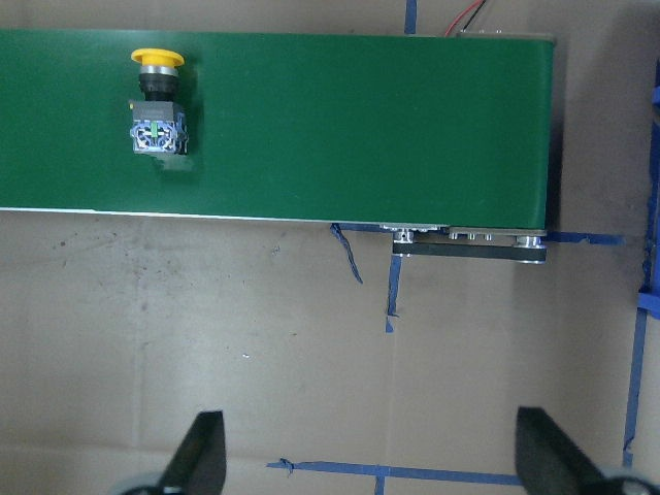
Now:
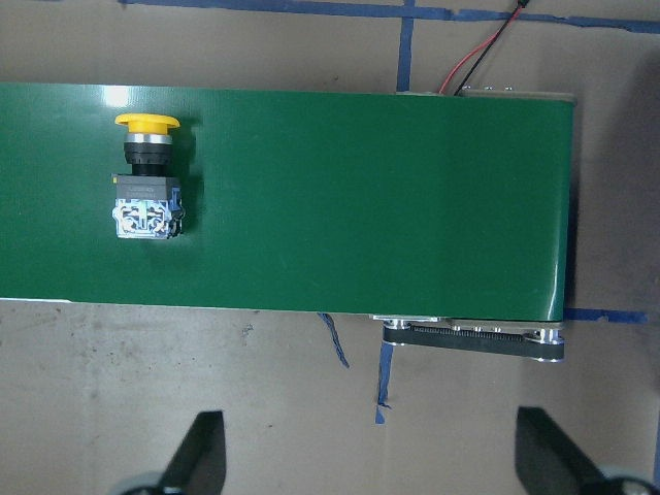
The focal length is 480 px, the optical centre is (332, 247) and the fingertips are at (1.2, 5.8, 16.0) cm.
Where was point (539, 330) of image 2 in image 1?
[525, 237]
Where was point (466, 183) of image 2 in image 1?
[460, 110]
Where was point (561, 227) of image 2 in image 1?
[543, 148]
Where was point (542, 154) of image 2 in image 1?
[527, 86]
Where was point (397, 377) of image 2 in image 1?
[404, 292]
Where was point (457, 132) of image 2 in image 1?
[453, 67]
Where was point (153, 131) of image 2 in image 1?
[162, 64]
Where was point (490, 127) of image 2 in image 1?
[481, 63]
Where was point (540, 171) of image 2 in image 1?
[525, 101]
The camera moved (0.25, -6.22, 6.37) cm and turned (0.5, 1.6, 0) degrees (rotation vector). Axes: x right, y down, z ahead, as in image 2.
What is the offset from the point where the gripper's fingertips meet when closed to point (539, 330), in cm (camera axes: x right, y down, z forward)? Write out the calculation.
Match in image 1: (525, 237)
Lens distortion: small
Without the rotation = (525, 237) rotated by (-0.5, -1.6, 0) degrees = (510, 241)
Parallax in y = 241 − 330 = -89 px
Pixels from centre = 241 − 247 = -6 px
Depth = (focal length × move down − pixels from centre × move ahead) ÷ parallax = (480 × (-6.22) − (-6) × 6.37) ÷ (-89) = (-2985.6 − (-38.22)) ÷ (-89) = -2947.38 ÷ (-89) = 33.1 cm
Right of the camera = (x − centre x) × depth ÷ focal length = (539 − 332) × 33.1 ÷ 480 = 14.3 cm
Down from the camera = (y − centre y) × depth ÷ focal length = (330 − 247) × 33.1 ÷ 480 = 5.7 cm
From the fingertips = (right, down, depth) − fingertips = (14.3, 5.7, 33.1) − (1.2, 5.8, 16.0) = (13.1, -0.1, 17.1) cm
Is that point where the fingertips would close? no
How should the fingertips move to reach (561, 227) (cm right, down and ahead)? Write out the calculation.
Match in image 1: (543, 148)
Lens distortion: small
Without the rotation = (543, 148) rotated by (-0.5, -1.6, 0) degrees = (527, 153)
Parallax in y = 153 − 227 = -74 px
Pixels from centre = 153 − 247 = -94 px
Depth = (focal length × move down − pixels from centre × move ahead) ÷ parallax = (480 × (-6.22) − (-94) × 6.37) ÷ (-74) = (-2985.6 − (-598.78)) ÷ (-74) = -2386.82 ÷ (-74) = 32.3 cm
Right of the camera = (x − centre x) × depth ÷ focal length = (561 − 332) × 32.3 ÷ 480 = 15.4 cm
Down from the camera = (y − centre y) × depth ÷ focal length = (227 − 247) × 32.3 ÷ 480 = -1.3 cm
From the fingertips = (right, down, depth) − fingertips = (15.4, -1.3, 32.3) − (1.2, 5.8, 16.0) = (14.2, -7.1, 16.3) cm
Is that point where the fingertips would close? no
